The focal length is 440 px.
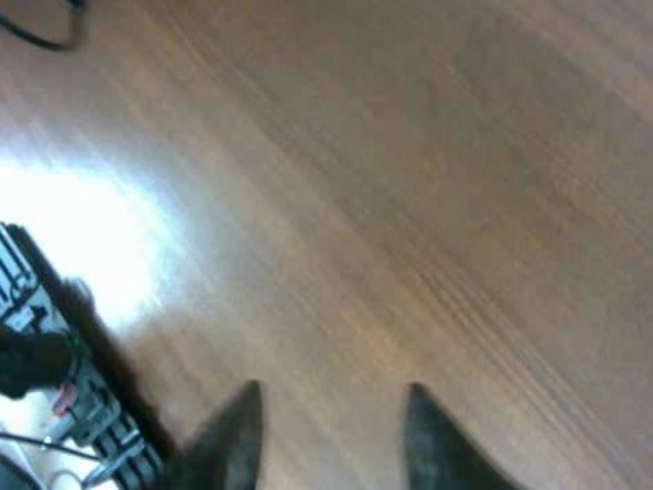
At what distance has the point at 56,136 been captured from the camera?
58.8 centimetres

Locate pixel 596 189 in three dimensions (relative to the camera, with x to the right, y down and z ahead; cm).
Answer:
(26.5, -5.4, 42.4)

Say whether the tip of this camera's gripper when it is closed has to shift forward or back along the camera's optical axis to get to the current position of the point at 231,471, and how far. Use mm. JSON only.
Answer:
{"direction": "back", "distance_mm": 26}

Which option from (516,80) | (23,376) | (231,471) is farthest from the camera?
(516,80)

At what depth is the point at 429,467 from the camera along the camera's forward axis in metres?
0.07

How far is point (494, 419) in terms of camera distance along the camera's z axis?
16.33 inches

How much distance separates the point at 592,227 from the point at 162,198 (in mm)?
472

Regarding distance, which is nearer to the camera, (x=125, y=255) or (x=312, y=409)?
(x=312, y=409)

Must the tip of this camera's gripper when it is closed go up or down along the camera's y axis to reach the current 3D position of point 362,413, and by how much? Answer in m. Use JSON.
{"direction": "down", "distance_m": 0.135}

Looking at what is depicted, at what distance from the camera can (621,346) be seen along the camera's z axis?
0.40 m

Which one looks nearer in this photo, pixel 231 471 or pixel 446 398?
pixel 231 471

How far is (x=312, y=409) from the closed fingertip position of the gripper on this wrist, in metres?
0.39

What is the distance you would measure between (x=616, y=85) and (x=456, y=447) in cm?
49.6

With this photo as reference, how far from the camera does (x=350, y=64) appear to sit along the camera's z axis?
50.6cm

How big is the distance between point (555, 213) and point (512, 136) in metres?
0.09

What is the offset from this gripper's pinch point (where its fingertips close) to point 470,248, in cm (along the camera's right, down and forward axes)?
(14.4, -3.1, 34.9)

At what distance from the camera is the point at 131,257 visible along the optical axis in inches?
21.04

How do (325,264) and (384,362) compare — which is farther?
(325,264)

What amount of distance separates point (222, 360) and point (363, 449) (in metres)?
0.18

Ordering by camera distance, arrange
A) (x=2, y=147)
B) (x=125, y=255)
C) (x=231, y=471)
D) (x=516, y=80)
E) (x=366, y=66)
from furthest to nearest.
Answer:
(x=2, y=147), (x=125, y=255), (x=366, y=66), (x=516, y=80), (x=231, y=471)

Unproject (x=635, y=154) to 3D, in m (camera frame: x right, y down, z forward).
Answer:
(0.302, -0.088, 0.420)

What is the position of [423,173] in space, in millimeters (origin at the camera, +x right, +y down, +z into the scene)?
(103, -76, 466)

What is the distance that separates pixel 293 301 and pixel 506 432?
24.6 centimetres

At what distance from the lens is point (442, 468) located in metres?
0.06

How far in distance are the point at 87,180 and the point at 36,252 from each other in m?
0.11

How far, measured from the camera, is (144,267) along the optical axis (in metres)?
0.53

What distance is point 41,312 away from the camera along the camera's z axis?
20.51 inches
